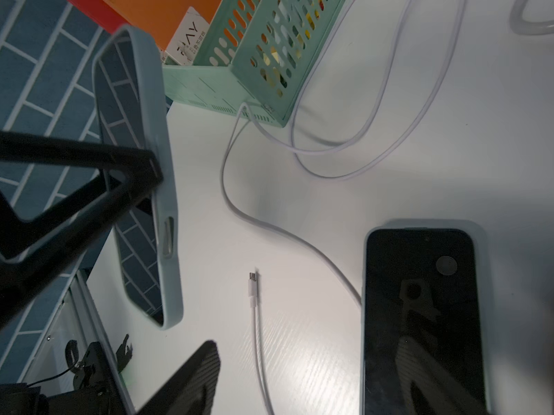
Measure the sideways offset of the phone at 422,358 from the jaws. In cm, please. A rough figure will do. right 4
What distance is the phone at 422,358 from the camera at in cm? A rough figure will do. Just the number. 8
